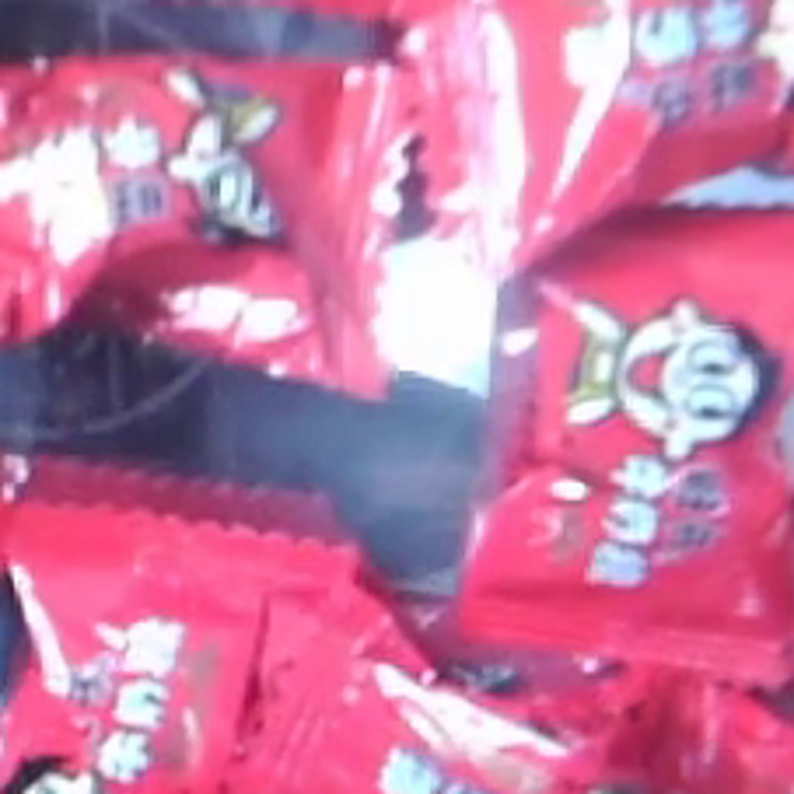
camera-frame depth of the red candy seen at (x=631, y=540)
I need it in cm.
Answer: Approximately 14.1 cm.
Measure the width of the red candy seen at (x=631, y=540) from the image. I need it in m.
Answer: roughly 0.021 m
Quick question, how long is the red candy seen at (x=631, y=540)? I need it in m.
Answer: It's about 0.038 m long.
